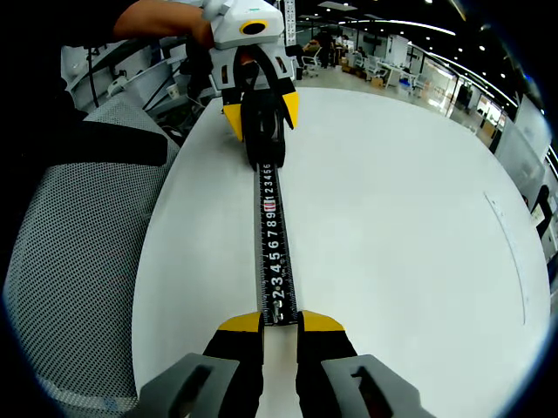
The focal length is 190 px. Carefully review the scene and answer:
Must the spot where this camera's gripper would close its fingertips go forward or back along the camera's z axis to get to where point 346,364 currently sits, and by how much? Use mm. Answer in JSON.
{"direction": "back", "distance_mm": 76}

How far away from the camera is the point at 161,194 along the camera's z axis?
19.8 cm

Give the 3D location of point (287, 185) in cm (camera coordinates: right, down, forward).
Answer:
(0.6, -3.8, 19.4)

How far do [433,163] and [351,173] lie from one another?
0.177 m

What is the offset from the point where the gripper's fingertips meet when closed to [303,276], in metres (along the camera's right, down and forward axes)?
(0.014, -0.017, 0.016)

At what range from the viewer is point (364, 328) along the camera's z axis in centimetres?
11.5

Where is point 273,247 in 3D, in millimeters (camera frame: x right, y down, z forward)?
(-7, 21, 145)

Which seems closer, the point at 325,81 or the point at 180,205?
the point at 180,205

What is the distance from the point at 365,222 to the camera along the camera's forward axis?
0.543 ft

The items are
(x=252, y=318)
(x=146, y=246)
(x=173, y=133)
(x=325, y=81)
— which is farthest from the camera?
(x=325, y=81)

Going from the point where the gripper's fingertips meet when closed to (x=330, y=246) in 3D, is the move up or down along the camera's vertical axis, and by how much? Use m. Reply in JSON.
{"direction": "up", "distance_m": 0.040}

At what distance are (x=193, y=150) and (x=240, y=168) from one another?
101mm

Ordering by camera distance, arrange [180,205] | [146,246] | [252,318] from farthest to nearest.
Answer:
[180,205], [146,246], [252,318]

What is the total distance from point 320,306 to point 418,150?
29.9cm

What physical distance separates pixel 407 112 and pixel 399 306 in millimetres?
477

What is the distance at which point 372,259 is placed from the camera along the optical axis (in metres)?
0.145

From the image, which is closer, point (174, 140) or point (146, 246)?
point (146, 246)

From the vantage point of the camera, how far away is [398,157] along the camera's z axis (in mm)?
221

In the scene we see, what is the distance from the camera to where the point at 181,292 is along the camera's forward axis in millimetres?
134

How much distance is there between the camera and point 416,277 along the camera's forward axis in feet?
0.433

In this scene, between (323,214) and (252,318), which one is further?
(323,214)

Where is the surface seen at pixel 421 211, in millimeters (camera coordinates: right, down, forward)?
(163, -11, 170)

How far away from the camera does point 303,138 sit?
9.63 inches

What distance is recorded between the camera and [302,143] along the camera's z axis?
23.6 cm

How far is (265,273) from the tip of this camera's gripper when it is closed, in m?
0.029

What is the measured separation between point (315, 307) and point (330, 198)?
4.22 inches

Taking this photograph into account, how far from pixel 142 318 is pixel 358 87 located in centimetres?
397.2
